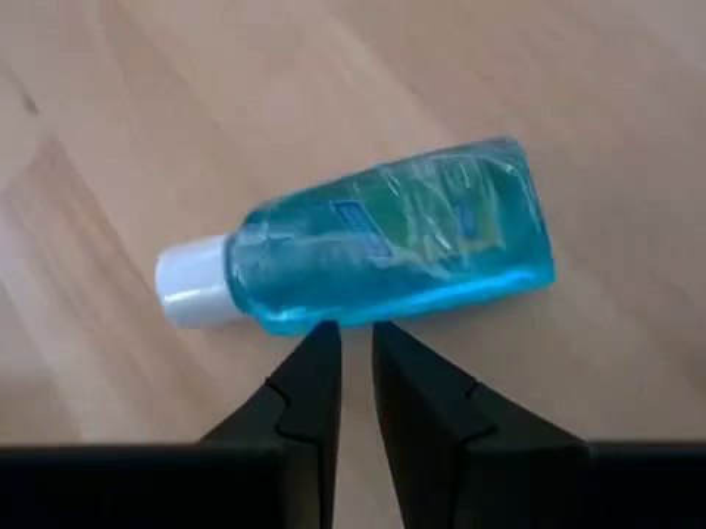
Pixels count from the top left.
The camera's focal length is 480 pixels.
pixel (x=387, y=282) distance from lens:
10.4 cm
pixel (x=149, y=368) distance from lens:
14.1 cm
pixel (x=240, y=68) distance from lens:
14.2 cm
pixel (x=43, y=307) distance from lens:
15.3 cm
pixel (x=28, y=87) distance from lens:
16.2 cm
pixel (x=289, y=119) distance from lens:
13.7 cm
